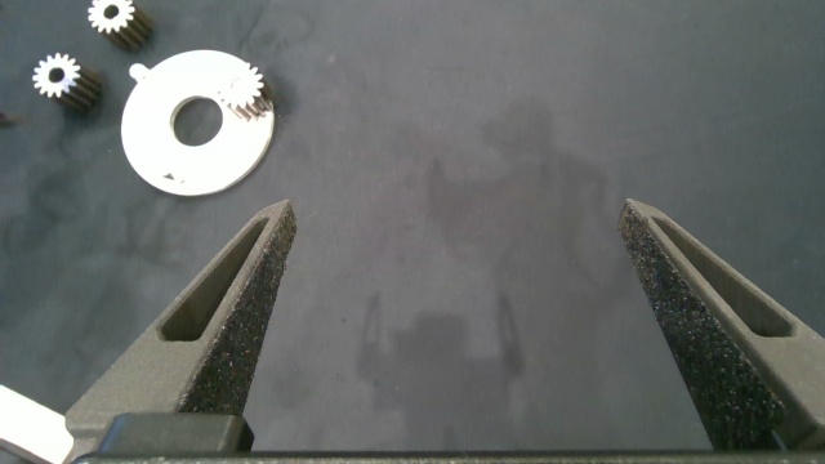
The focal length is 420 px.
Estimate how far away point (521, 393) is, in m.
0.336
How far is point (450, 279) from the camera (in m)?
0.355
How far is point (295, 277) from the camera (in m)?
0.360
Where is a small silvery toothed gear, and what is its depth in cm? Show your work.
Location: (245, 96)
Edges: (234, 79), (264, 112)
Size in the image = √((264 - 234)² + (112 - 79)²) = 45 px
Actual size ≈ 3.9 cm
Distance from the camera = focal length × actual size / size in the image = 420 × 3.9 / 45 = 36.4 cm
